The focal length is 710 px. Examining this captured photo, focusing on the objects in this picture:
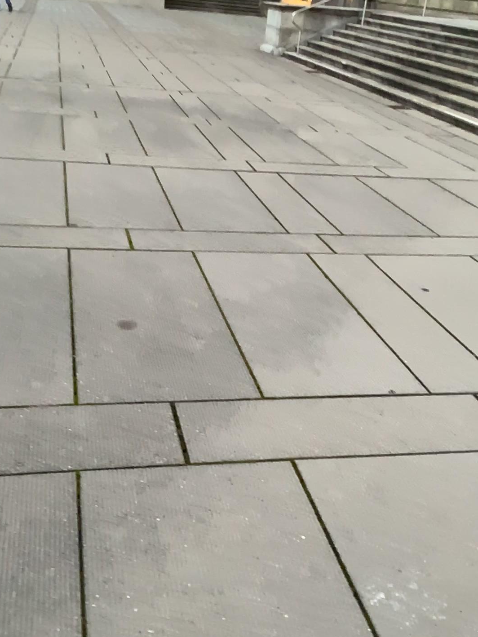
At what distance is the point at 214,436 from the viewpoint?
8.55 ft

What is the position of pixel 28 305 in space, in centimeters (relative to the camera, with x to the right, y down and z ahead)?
(-101, -6, 339)

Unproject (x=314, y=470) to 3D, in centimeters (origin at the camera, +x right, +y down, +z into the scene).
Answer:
(26, 52, 249)

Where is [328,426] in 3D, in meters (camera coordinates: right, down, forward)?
(0.34, 0.41, 2.75)

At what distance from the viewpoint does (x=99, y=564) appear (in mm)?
1972

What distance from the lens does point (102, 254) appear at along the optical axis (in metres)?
4.08

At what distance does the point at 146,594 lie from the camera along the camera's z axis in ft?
6.23

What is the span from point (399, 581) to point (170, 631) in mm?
676

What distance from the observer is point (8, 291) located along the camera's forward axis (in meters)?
3.51

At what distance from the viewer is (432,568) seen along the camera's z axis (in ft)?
6.95

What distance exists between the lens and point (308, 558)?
82.4 inches

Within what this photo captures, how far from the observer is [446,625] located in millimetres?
1931

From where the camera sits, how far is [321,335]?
11.3ft

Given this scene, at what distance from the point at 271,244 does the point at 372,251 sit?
669 millimetres

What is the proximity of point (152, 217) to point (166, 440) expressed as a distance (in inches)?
96.6

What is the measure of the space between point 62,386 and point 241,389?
2.34 feet

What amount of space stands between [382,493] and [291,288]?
5.65 feet

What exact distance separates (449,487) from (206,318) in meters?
1.45
